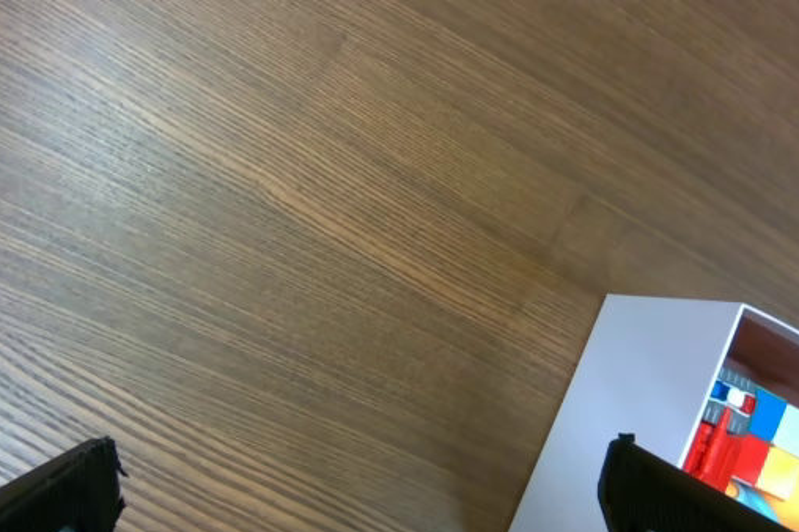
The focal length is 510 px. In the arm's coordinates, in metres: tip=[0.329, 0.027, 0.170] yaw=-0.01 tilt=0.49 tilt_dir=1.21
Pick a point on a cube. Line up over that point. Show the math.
Cube: pixel (796, 427)
Spot straight below the gripper: (299, 346)
Offset right in the image: about 0.263 m
Offset up in the image: about -0.041 m
Image right, in the arm's axes = (cos(yaw), sin(yaw)) = (cos(-0.01), sin(-0.01)) = (1.000, -0.010)
Image up, in the arm's axes = (-sin(yaw), cos(yaw)) = (0.010, 1.000)
Move = offset right * image right + offset up * image up = 0.263 * (1.000, -0.010) + (-0.041) * (0.010, 1.000) = (0.263, -0.044) m
New position = tip + move = (0.329, 0.027) + (0.263, -0.044) = (0.592, -0.017) m
Distance to move = sqrt(0.263^2 + (-0.044)^2) = 0.267 m
Lined up before moving (within 0.02 m)? 0.267 >= 0.02, so no
